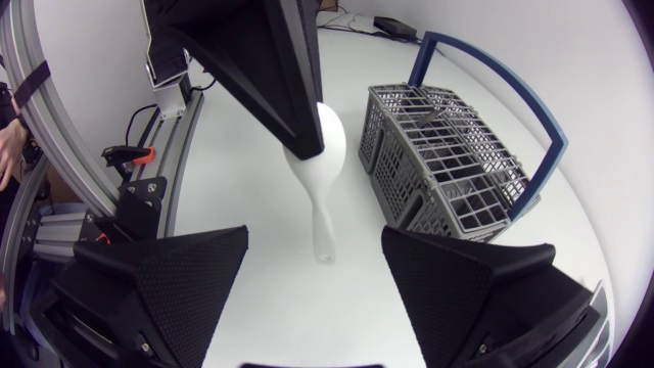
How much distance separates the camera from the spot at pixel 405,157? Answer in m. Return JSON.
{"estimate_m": 0.226}
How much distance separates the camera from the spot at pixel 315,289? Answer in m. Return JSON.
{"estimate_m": 0.230}
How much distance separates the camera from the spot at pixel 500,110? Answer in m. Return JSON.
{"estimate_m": 0.532}
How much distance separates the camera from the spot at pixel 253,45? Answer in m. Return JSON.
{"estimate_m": 0.074}
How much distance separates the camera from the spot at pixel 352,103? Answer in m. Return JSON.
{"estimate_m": 0.471}
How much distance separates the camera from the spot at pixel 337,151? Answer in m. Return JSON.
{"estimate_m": 0.096}
